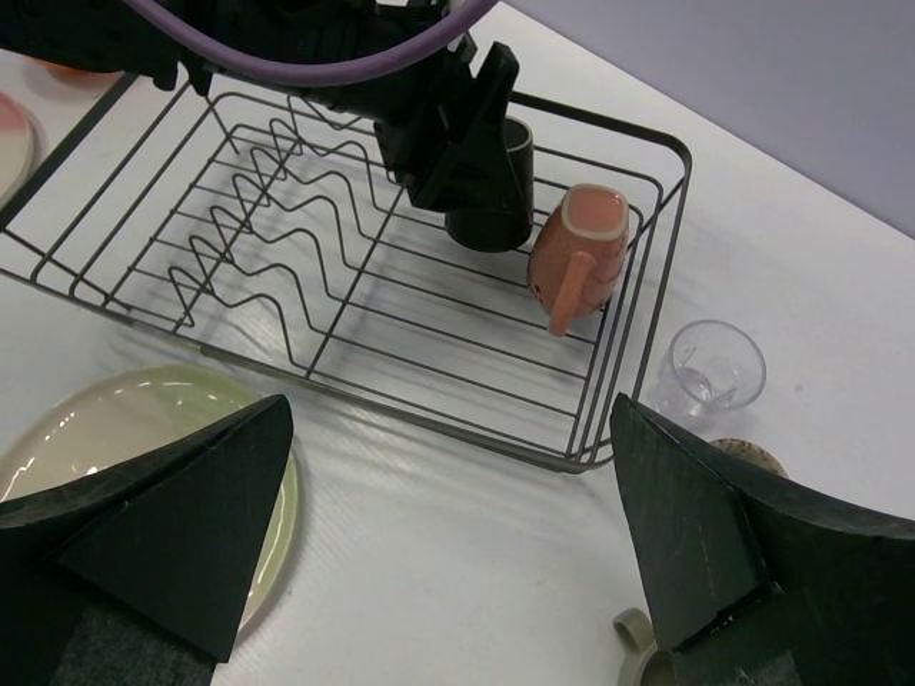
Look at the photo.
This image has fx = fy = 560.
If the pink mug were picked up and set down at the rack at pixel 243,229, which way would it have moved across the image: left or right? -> left
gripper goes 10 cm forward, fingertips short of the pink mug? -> yes
